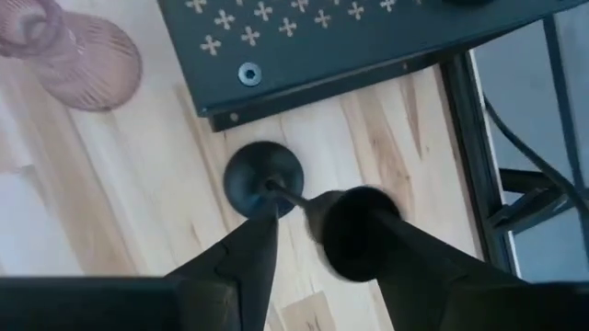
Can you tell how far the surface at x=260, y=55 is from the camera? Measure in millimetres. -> approximately 118 mm
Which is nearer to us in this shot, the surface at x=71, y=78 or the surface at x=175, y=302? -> the surface at x=175, y=302
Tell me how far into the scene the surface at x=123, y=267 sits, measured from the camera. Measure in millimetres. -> approximately 231 mm
